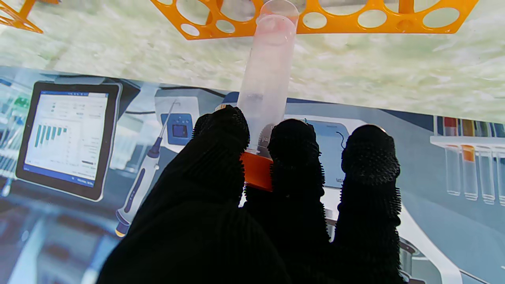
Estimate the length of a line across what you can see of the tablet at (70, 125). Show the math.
Real size: about 37.8 cm
Endpoints: (57, 189), (79, 84)
Apparent size = sqrt((79 - 57)^2 + (189 - 84)^2) = 107 px
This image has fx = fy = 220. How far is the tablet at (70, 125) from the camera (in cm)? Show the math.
Depth = focal length * real size / apparent size = 220 * 37.8 / 107 = 77.7 cm
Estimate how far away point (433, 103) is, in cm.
31.9
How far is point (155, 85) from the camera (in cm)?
72.2
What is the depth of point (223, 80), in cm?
41.6
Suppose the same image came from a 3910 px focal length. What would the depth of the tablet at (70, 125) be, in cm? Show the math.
Depth = focal length * real size / apparent size = 3910 * 37.8 / 107 = 1381.3 cm
